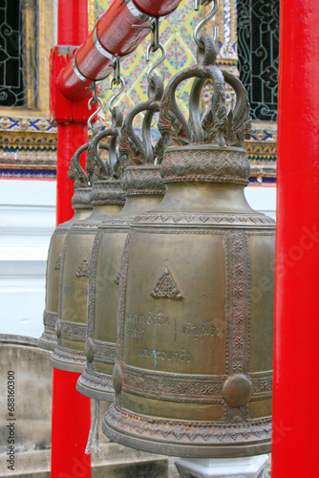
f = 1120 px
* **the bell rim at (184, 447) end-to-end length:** 0.34 m
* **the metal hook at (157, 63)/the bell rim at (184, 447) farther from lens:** the metal hook
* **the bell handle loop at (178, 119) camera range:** 2.44 m
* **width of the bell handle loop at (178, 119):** 0.19 m
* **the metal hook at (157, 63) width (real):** 0.04 m
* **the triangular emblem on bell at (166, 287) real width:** 0.06 m
